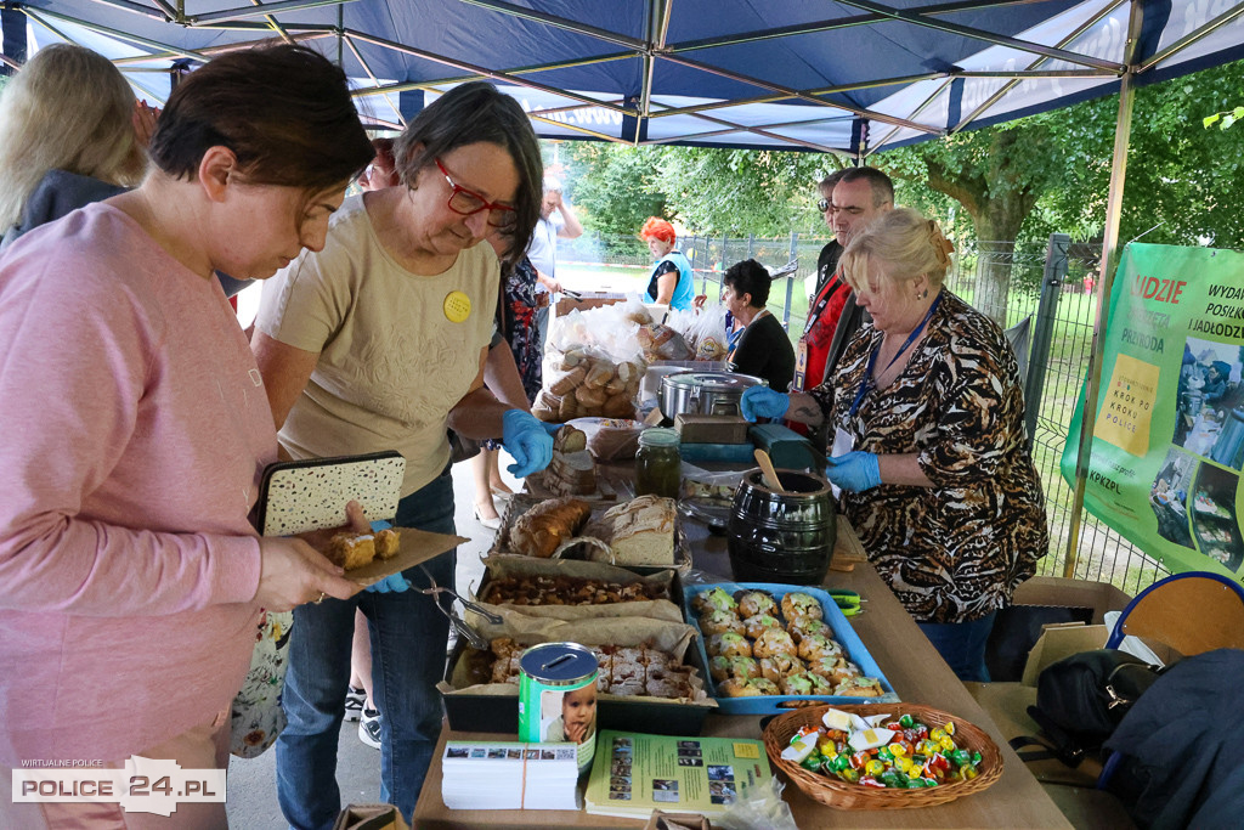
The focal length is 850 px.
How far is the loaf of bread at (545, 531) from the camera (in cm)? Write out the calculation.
Opposite edges: (515, 553), (576, 498)
Real span ≈ 19.0 cm
Apparent span = √((576 − 515)² + (553 − 498)²) = 82 px
Distance = focal length × real span / apparent span = 850 × 19.0 / 82 = 197.0 cm
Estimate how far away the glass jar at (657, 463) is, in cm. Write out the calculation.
Opposite edges: (657, 427), (657, 496)
Real span ≈ 20.2 cm
Apparent span = 496 − 427 = 69 px
Distance = focal length × real span / apparent span = 850 × 20.2 / 69 = 248.8 cm
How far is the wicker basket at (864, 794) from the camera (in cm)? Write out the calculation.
Opposite edges: (769, 760), (1000, 753)
Real span ≈ 33.8 cm
Apparent span = √((1000 − 769)² + (760 − 753)²) = 231 px
Distance = focal length × real span / apparent span = 850 × 33.8 / 231 = 124.4 cm
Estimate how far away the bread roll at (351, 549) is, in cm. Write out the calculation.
Opposite edges: (327, 552), (376, 552)
Real span ≈ 8.0 cm
Apparent span = 376 − 327 = 49 px
Distance = focal length × real span / apparent span = 850 × 8.0 / 49 = 138.8 cm
